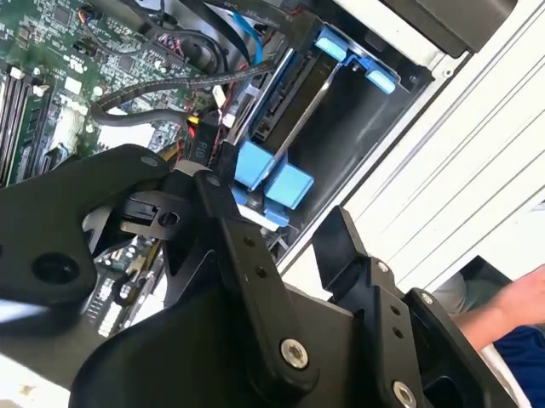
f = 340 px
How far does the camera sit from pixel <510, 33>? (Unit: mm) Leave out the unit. 299
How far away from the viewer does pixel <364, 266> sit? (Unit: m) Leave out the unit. 0.123
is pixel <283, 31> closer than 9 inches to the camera yep
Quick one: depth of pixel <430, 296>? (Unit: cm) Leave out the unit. 12.1
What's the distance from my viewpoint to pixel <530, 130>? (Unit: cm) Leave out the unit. 34.7
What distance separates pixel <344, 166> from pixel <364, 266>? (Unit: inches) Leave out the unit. 4.3
